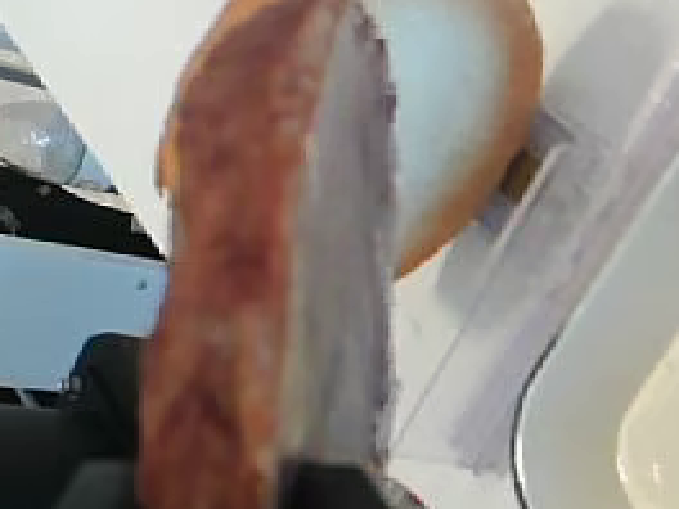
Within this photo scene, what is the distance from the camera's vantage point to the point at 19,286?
0.993m

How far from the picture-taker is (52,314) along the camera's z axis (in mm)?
1023

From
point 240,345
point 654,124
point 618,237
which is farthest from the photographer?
point 654,124

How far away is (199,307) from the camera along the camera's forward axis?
10.4 cm

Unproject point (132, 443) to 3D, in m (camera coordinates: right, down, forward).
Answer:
(-0.073, 0.067, 0.439)

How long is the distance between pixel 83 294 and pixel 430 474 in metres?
0.732

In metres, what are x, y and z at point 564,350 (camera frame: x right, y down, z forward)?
(0.050, 0.022, 0.285)

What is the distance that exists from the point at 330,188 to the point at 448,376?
0.739 ft

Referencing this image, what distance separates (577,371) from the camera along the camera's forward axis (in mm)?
288

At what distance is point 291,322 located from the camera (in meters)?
0.105

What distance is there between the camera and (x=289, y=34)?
0.115 m

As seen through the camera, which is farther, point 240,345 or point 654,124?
point 654,124

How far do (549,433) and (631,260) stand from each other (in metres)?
0.043

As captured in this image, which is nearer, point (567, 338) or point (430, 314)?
point (567, 338)

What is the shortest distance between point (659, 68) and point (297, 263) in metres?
0.221

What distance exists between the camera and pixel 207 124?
111mm

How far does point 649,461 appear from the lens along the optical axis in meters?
0.289

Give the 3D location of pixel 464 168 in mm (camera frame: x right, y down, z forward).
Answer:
(31, -21, 317)

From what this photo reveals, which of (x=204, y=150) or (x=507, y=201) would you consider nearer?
(x=204, y=150)

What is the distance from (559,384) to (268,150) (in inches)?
7.59

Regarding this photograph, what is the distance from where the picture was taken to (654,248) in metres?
0.278

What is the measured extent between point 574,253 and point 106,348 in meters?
0.221

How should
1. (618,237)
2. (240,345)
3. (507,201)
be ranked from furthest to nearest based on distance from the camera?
(507,201) > (618,237) > (240,345)
